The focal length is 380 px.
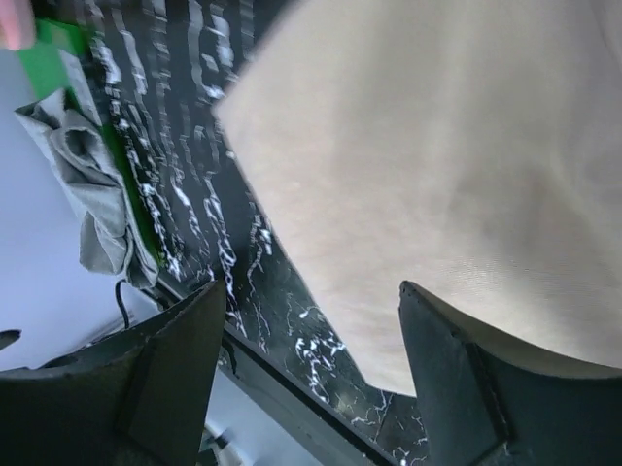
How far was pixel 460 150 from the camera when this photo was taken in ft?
0.547

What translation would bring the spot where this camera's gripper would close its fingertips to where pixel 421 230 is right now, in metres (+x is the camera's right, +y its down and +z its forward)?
(0.057, -0.023, 0.049)

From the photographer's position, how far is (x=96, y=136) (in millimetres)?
412

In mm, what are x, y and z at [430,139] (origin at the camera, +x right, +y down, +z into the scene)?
(53, -45, 173)

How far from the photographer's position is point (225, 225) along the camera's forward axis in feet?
1.198

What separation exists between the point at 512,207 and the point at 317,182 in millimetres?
108

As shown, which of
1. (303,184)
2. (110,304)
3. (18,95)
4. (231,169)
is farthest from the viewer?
(110,304)

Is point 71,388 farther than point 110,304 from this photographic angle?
No

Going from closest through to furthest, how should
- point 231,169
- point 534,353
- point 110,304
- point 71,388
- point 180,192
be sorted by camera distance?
point 71,388 < point 534,353 < point 231,169 < point 180,192 < point 110,304

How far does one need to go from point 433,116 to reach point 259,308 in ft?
0.965

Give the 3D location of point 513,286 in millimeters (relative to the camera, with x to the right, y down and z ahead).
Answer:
(91, 23, 173)

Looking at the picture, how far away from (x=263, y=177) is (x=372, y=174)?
78 millimetres

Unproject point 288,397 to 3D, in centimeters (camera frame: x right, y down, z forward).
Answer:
(-3.4, 20.1, 47.6)

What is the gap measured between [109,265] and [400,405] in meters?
0.442

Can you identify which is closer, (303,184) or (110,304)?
(303,184)

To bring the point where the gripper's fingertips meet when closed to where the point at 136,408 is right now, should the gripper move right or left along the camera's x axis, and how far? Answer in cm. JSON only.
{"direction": "left", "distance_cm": 3.3}

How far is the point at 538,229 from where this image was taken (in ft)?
0.521

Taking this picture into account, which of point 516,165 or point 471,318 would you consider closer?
point 471,318

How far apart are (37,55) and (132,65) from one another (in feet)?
0.795

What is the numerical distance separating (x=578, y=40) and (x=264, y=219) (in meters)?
0.233

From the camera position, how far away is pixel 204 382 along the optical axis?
0.389 ft

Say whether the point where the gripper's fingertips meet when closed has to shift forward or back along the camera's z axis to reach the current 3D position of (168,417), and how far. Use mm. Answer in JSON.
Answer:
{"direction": "back", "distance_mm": 59}

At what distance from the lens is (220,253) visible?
1.330 ft

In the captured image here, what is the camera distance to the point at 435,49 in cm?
15.5

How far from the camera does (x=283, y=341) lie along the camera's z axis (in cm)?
40.7

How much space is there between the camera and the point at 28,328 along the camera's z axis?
0.710 m

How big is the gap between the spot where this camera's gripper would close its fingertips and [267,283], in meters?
0.224
